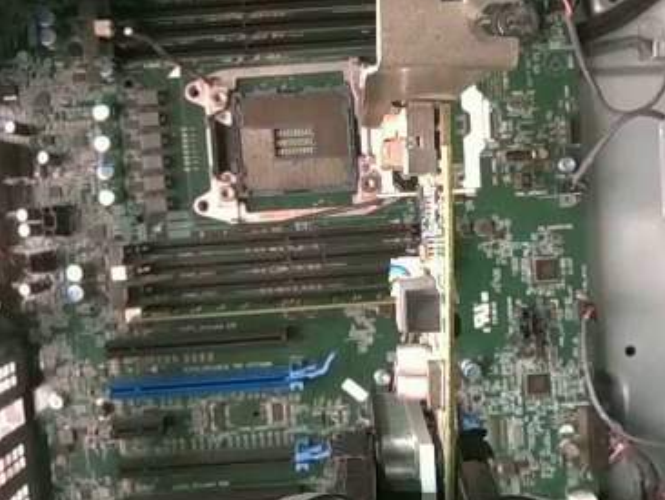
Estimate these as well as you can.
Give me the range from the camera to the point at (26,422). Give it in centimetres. ~36.5 centimetres.
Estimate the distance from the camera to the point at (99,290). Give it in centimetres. ~36.5 centimetres.
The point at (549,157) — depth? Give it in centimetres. ~35.1 centimetres.
